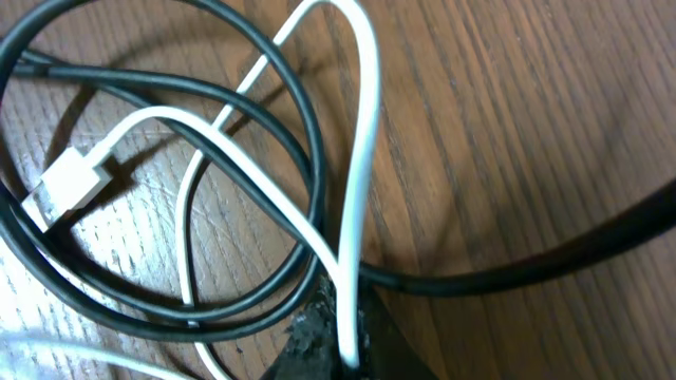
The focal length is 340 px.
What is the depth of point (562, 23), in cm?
13.2
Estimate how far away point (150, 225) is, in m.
0.11
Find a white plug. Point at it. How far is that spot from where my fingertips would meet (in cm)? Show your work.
Where the fingertips would meet: at (334, 314), depth ≈ 9.5 cm
White plug: at (74, 179), depth ≈ 10.4 cm
Ahead = object depth - fingertip depth = 10.4 - 9.5 = 0.9 cm
Right of the fingertips ≈ -8.0 cm
Down from the fingertips ≈ -3.7 cm
Straight-line distance = sqrt(ahead^2 + right^2 + down^2) = sqrt(0.9^2 + (-8.0)^2 + (-3.7)^2) = 8.9 cm
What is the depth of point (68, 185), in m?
0.10
